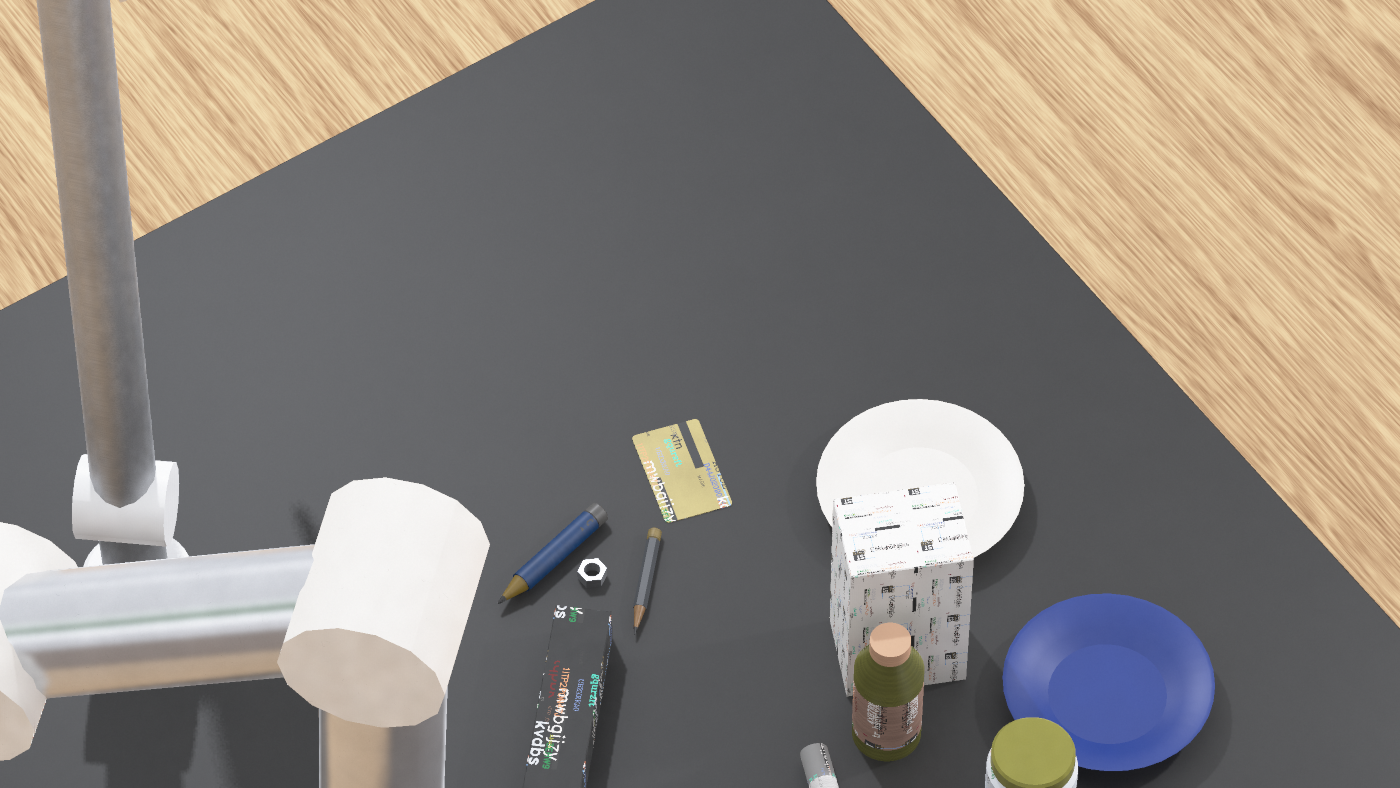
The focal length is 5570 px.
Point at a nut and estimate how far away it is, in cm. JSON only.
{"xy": [589, 567], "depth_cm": 420.8}
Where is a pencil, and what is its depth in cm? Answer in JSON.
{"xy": [646, 575], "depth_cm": 419.7}
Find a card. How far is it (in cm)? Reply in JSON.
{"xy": [682, 470], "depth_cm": 426.5}
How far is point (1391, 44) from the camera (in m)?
5.623
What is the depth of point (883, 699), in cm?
404.3
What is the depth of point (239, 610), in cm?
345.0
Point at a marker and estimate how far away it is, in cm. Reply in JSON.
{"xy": [555, 551], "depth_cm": 420.2}
